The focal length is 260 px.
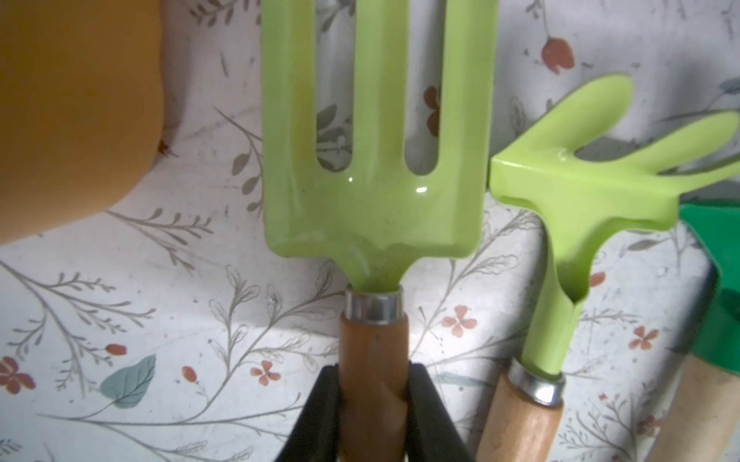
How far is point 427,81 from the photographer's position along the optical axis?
3.42 inches

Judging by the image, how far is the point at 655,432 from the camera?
0.419 feet

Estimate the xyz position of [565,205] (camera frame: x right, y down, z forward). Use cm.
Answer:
(7.1, -0.8, 9.4)

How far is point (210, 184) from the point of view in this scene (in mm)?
94

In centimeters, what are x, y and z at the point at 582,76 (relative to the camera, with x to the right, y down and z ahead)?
(7.2, -4.9, 8.8)

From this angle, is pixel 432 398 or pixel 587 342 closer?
pixel 432 398

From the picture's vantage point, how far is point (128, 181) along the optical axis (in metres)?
0.081

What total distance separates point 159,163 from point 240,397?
0.320ft

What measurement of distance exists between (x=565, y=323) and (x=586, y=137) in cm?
6.1

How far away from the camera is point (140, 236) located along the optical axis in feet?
0.322

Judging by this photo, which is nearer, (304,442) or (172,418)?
(304,442)

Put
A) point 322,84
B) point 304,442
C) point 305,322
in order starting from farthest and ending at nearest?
point 305,322
point 322,84
point 304,442

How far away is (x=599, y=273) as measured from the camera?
0.347ft

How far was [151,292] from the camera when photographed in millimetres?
104

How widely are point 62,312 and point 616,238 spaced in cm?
22.4

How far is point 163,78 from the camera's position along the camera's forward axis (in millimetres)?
85

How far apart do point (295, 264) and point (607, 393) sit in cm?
15.3
